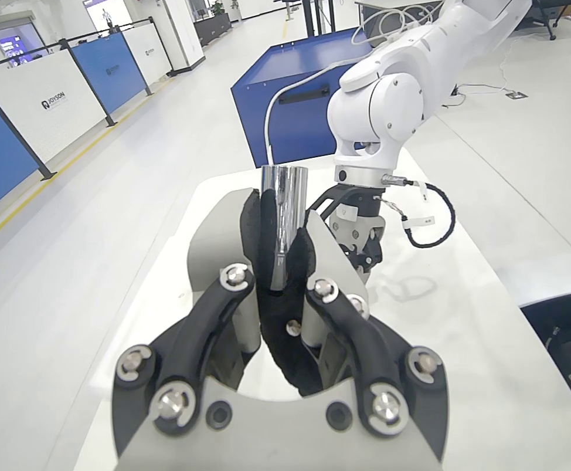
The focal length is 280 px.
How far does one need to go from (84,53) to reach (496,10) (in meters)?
4.82

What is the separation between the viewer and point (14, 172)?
2602 millimetres

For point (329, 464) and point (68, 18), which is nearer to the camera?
point (329, 464)

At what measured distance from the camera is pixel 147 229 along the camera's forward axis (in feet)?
5.89

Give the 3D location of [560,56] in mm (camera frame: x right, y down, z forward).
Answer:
(2707, -1744, 2453)

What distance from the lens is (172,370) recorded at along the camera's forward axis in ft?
0.21

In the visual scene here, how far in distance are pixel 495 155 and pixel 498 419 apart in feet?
5.86

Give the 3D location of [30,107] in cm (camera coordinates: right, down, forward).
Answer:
(-274.3, -136.8, 274.9)

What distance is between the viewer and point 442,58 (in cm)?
32.2

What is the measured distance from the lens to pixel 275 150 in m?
0.85

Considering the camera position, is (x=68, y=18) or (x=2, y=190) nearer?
(x=2, y=190)

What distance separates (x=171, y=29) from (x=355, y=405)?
21.793 feet

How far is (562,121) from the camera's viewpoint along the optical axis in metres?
1.70

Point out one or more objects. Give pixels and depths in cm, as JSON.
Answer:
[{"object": "chrome cylinder", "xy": [284, 191], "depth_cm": 11.1}]

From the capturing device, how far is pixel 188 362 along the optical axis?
67mm

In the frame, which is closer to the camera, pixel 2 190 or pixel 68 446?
pixel 68 446

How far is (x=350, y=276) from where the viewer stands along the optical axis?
100mm

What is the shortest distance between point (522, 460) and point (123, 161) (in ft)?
10.76
